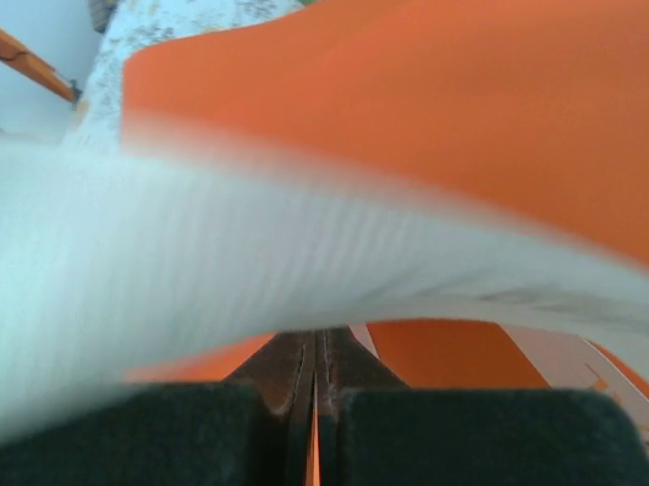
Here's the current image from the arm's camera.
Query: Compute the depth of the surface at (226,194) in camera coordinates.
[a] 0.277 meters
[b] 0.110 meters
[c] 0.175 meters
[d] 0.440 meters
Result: b
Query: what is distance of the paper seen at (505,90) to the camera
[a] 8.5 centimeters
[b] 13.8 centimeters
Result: b
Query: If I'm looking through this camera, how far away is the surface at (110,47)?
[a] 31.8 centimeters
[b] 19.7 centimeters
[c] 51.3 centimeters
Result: c
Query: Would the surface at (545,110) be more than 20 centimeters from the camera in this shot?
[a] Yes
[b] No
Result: b
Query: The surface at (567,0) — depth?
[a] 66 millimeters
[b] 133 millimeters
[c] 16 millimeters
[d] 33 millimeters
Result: b
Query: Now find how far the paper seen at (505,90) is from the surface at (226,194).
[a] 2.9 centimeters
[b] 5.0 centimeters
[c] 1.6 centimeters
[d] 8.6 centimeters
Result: d
